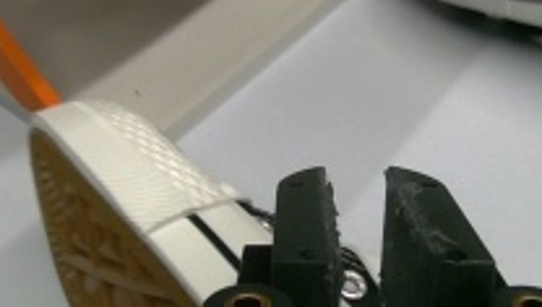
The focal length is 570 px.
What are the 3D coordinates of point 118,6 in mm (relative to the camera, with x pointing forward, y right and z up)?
(339, -88, 85)

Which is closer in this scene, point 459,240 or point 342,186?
point 459,240

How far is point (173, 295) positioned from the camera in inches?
4.87

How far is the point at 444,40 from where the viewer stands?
0.32m

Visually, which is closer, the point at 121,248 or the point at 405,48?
the point at 121,248

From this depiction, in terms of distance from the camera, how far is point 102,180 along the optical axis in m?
0.15

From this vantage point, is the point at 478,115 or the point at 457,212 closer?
the point at 457,212

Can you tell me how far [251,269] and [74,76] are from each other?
23.8 cm

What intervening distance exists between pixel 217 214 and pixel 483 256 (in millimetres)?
75

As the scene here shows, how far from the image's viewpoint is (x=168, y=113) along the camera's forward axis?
0.904 ft

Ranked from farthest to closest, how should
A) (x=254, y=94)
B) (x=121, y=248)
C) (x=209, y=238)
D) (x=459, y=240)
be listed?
(x=254, y=94) → (x=121, y=248) → (x=209, y=238) → (x=459, y=240)

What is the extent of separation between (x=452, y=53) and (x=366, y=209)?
120 millimetres

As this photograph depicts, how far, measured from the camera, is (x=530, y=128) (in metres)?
0.27

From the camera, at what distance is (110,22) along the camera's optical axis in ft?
1.08

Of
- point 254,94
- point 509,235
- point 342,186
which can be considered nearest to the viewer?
point 509,235

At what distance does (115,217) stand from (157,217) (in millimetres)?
16

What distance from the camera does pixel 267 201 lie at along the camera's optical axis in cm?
24.7

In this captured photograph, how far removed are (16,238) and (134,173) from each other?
11.6 cm

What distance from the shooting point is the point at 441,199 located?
0.09 m

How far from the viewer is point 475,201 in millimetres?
240

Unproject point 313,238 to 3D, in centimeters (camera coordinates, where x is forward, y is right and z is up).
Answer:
(8.2, 0.6, -1.2)

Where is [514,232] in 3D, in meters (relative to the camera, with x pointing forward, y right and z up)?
(0.228, 0.101, -0.033)

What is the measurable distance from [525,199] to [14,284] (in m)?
0.21
